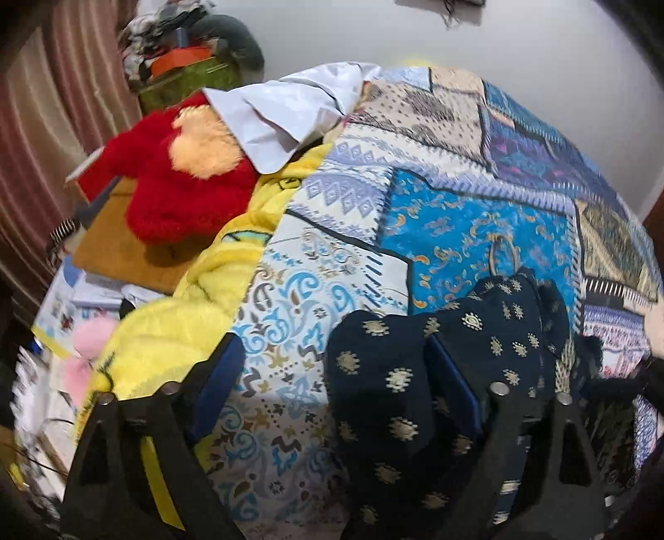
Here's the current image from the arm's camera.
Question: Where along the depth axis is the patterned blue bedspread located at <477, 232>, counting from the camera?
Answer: Roughly 24.0 centimetres from the viewpoint.

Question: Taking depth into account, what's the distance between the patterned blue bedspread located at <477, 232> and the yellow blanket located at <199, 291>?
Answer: roughly 27.2 centimetres

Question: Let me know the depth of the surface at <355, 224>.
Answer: Roughly 22.0 centimetres from the viewpoint.

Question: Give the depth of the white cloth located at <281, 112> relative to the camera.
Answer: It's about 34.6 centimetres away.

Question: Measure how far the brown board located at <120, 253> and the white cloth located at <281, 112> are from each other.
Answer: I'd say 33.5 centimetres.

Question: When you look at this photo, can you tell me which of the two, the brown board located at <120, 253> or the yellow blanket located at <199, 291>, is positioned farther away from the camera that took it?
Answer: the brown board

